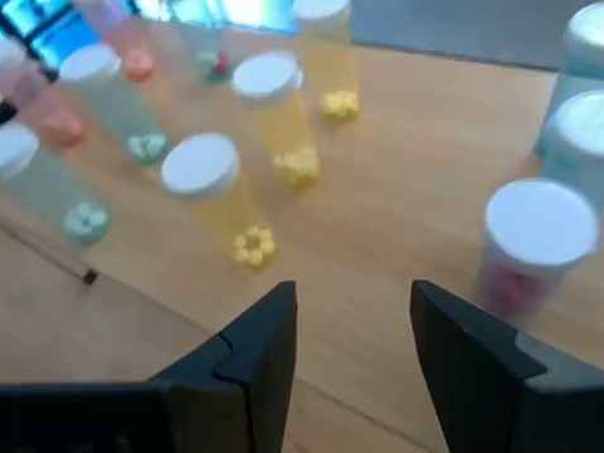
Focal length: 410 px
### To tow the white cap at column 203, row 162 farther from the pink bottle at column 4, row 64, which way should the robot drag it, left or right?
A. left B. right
B. right

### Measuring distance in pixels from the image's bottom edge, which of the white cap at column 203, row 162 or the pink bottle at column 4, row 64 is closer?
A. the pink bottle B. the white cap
B. the white cap

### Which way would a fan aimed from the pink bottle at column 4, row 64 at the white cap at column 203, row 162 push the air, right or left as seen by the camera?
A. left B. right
B. right

